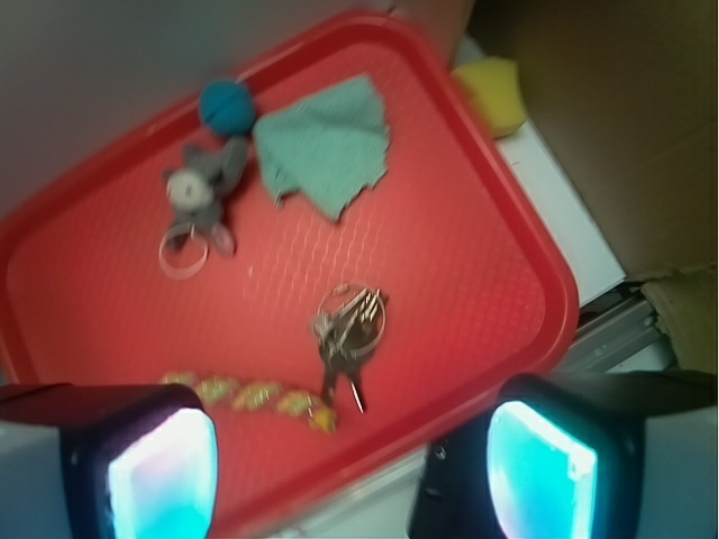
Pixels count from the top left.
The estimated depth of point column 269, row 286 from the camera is twenty-eight centimetres.
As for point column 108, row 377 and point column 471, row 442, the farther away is point column 108, row 377.
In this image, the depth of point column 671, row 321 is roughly twenty-four centimetres.
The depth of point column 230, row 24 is twenty-five centimetres.
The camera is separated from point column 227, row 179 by twenty-six centimetres.
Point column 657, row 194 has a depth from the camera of twenty-one centimetres.
